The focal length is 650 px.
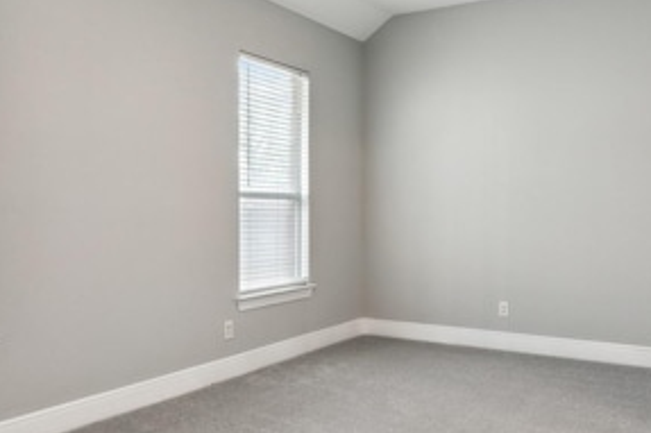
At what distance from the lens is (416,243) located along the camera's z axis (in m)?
5.82

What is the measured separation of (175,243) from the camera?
4191 millimetres

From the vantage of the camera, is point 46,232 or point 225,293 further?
point 225,293

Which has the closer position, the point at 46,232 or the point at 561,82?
the point at 46,232

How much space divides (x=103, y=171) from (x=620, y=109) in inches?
146

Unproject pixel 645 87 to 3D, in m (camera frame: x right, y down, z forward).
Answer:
(2.41, -0.97, 4.74)

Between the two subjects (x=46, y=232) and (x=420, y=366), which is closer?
(x=46, y=232)

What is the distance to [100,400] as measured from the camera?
3709mm

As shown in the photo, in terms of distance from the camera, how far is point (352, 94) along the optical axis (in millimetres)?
5898

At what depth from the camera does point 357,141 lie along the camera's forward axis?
598 cm

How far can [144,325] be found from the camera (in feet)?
13.1

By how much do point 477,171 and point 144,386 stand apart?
315 cm

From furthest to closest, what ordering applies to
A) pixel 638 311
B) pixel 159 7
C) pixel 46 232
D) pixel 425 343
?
pixel 425 343 > pixel 638 311 > pixel 159 7 > pixel 46 232

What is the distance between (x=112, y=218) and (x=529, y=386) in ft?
9.37

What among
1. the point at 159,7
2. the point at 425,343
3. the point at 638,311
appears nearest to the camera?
the point at 159,7

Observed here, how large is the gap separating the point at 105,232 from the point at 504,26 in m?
3.57

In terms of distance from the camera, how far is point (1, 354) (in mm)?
3247

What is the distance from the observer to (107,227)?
3757 mm

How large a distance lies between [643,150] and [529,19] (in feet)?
4.60

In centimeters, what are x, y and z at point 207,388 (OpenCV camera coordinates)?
(-76, 112, 431)

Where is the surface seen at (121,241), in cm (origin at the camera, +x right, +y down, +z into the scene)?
(-117, 14, 384)

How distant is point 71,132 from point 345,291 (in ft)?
9.82

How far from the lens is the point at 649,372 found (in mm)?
4578
